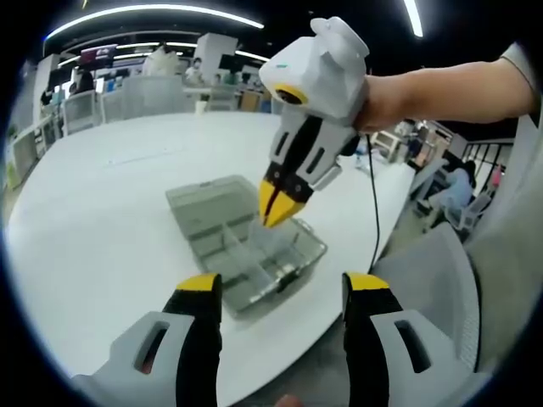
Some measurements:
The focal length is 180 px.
Which is the more faraway one, pixel 346,299 or pixel 400,245? -> pixel 400,245
Please tell me the depth of pixel 385,199 as seen from the camera. Measure in inches. Roughly is fine. Leave out the unit. -> 23
Please give distance of pixel 346,299 from pixel 137,263. Measure in inches. Roughly is fine. Leave out the unit. -> 11
I need to know: is pixel 209,299 over 4in from the camera? -> no
Work out how far pixel 137,263 is from the camera's viewpoint. Measure in inches. Roughly is fine. Leave out the unit. -> 7
Guess how far pixel 336,149 is from the lens. Measure in inches. Roughly is fine. Leave out the unit. -> 6
Estimate how far from the lens pixel 292,145 is. Measure in inches. Roughly is fine. Leave out the unit. -> 7
